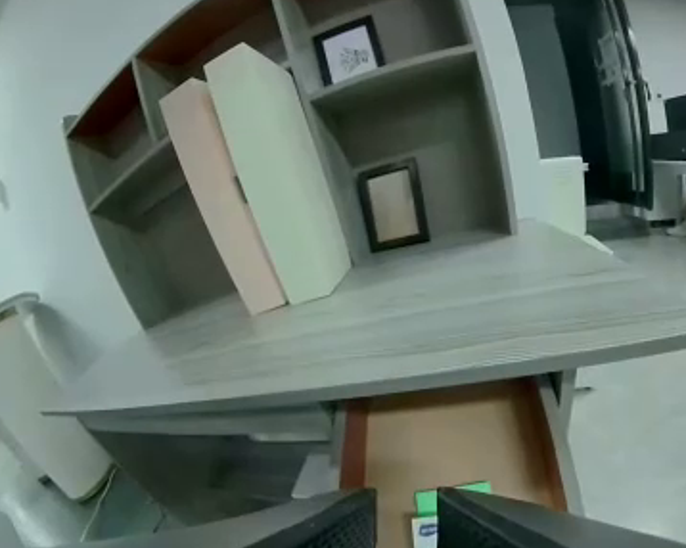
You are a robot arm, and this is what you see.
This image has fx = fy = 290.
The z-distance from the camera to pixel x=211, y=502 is 614 mm.
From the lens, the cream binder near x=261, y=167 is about 355 mm away.
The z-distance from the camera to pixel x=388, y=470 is 238 mm.
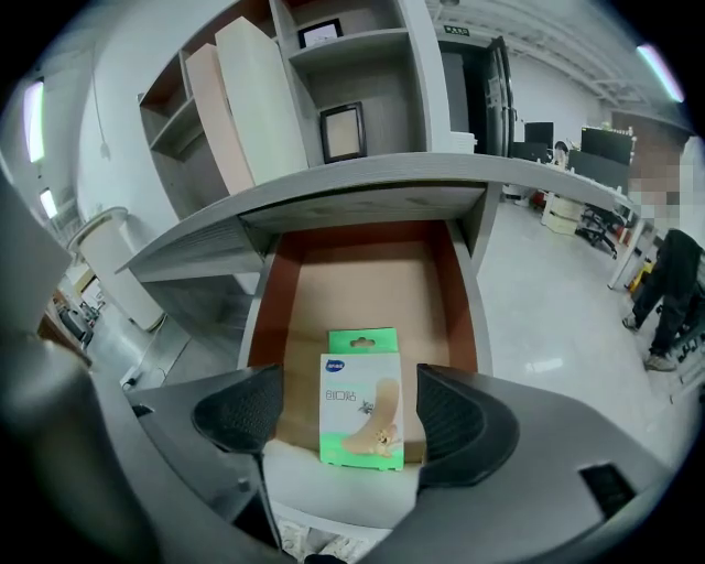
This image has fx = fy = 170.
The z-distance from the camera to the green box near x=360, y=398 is 126 mm.
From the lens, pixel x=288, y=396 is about 155 mm away.
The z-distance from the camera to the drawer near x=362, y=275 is 196 mm.
